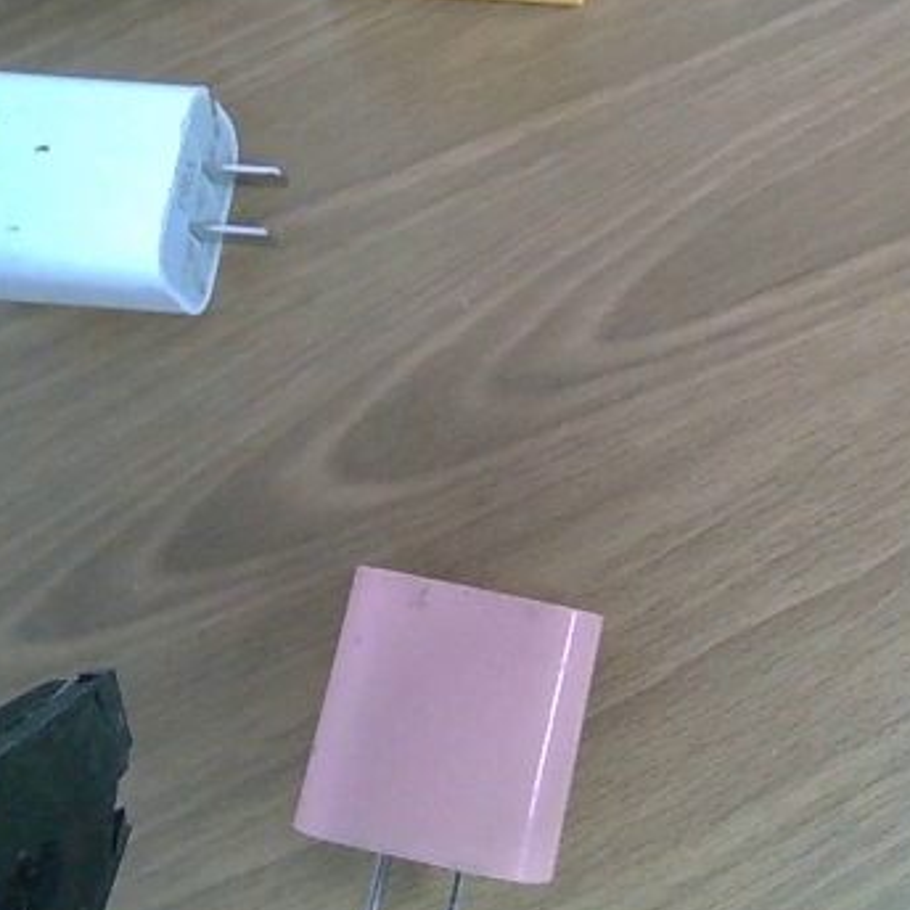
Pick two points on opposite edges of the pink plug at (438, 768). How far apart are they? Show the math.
Physical size ≈ 4.1 cm
Opposite edges: (315, 742), (568, 797)
Size in pixels = √((568 − 315)² + (797 − 742)²) = 259 px
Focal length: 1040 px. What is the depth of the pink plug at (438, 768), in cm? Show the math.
Distance = focal length × physical size / size in pixels = 1040 × 4.1 / 259 = 16.5 cm
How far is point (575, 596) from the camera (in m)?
0.193
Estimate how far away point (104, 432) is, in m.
0.202
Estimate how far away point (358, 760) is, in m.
0.159
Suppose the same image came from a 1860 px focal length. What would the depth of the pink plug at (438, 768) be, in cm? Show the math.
Distance = focal length × physical size / size in pixels = 1860 × 4.1 / 259 = 29.4 cm
